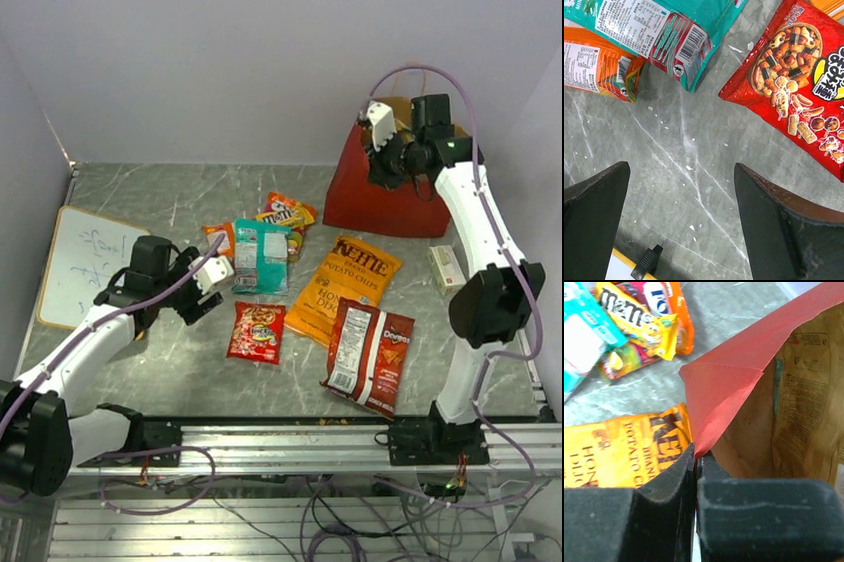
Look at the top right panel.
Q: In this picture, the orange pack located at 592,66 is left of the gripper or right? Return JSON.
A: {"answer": "left"}
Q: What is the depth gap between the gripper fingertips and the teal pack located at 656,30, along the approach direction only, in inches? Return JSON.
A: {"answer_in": 5.4}
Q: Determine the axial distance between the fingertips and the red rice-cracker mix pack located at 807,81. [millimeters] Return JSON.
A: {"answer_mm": 81}
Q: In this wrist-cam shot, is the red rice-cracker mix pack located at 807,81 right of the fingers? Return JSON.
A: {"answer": true}
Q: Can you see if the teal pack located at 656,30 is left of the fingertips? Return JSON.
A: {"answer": true}
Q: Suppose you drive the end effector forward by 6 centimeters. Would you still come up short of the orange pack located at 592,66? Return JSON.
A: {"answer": true}
